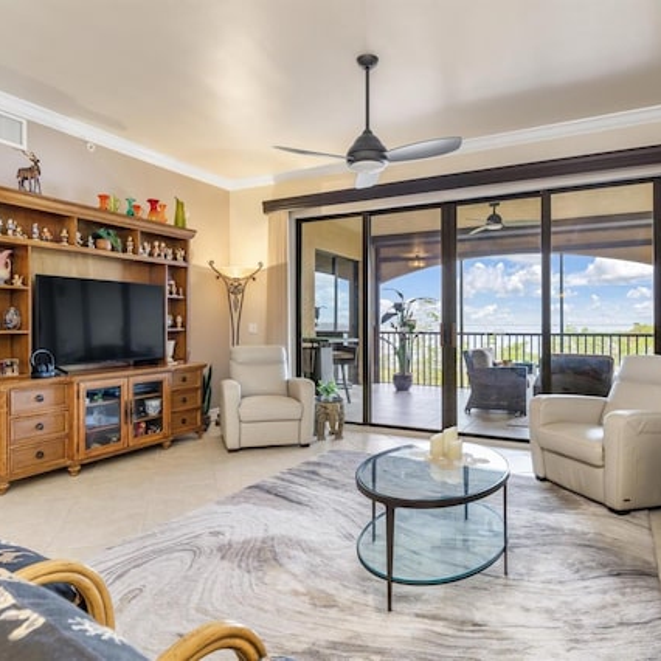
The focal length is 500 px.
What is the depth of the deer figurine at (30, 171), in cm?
380.9
